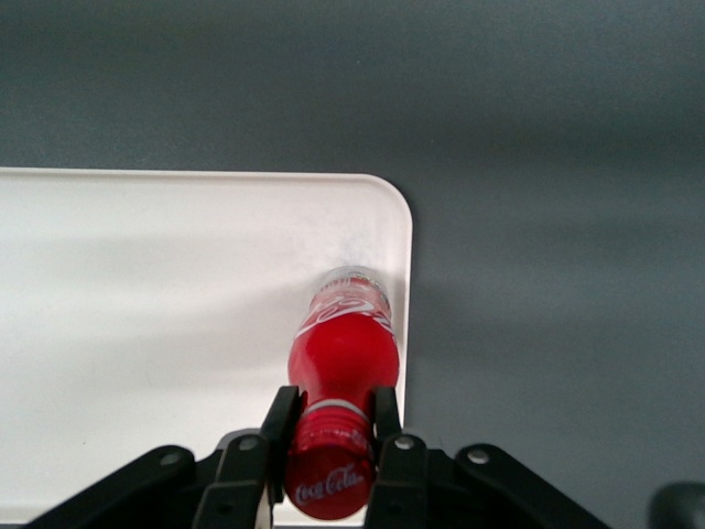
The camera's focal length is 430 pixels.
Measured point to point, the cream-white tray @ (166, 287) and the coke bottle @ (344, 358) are 18.8 centimeters apart.
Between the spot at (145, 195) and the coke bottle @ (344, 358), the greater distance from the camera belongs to the spot at (145, 195).
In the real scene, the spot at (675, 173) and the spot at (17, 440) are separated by 51.9 centimeters, point to point.
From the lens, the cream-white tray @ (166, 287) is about 29.9 centimeters away.
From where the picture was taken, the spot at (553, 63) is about 27.6 centimeters away.
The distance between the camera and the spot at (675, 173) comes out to 29.0 centimeters.
